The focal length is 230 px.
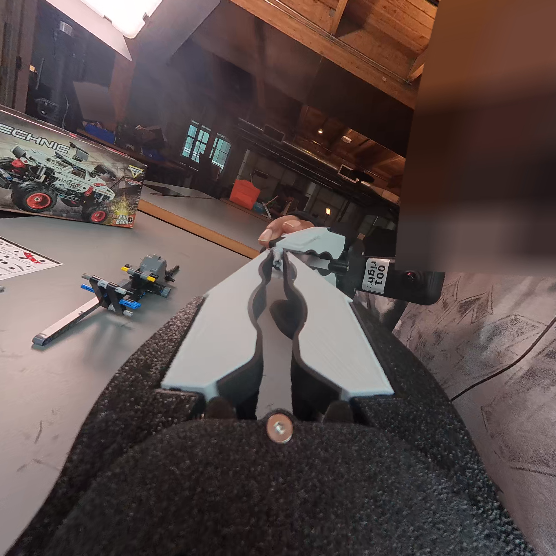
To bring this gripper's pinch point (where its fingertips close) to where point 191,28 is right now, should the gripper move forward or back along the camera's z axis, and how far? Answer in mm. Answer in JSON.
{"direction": "forward", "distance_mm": 351}

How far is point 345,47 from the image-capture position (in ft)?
10.423

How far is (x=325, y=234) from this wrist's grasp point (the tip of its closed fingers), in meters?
0.072

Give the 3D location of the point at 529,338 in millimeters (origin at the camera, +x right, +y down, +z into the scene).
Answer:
(213, 52, 197)

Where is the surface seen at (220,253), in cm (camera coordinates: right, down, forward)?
(-16.1, -6.8, 65.1)

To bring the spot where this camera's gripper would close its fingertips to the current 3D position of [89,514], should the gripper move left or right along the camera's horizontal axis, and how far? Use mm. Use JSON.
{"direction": "left", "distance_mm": 32}

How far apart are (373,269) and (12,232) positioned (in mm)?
487

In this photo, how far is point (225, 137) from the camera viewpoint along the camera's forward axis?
14.708ft

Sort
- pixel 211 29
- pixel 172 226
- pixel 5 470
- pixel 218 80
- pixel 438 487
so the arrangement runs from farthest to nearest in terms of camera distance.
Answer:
pixel 218 80 → pixel 211 29 → pixel 172 226 → pixel 5 470 → pixel 438 487

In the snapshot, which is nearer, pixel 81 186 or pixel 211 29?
pixel 81 186

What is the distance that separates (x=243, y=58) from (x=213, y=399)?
4870 mm

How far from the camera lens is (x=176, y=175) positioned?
3.954 m

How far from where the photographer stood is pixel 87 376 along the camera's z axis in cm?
19.0

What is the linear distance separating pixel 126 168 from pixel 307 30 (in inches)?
163.20

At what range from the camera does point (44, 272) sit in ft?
0.913

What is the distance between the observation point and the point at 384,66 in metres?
3.240

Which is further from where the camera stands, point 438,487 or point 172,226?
point 172,226

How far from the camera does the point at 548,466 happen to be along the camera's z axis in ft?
0.510

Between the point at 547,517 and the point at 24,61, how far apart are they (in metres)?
5.384

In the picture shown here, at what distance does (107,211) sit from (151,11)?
452 mm

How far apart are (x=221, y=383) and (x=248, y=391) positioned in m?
0.014

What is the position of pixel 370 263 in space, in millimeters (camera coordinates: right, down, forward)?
(111, -18, 280)

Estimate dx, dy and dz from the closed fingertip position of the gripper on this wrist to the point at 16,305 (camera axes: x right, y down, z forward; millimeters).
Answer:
(-247, 41, 68)

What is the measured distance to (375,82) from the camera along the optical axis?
3301mm

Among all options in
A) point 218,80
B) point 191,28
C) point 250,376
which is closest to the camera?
point 250,376

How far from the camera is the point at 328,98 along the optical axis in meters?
3.551
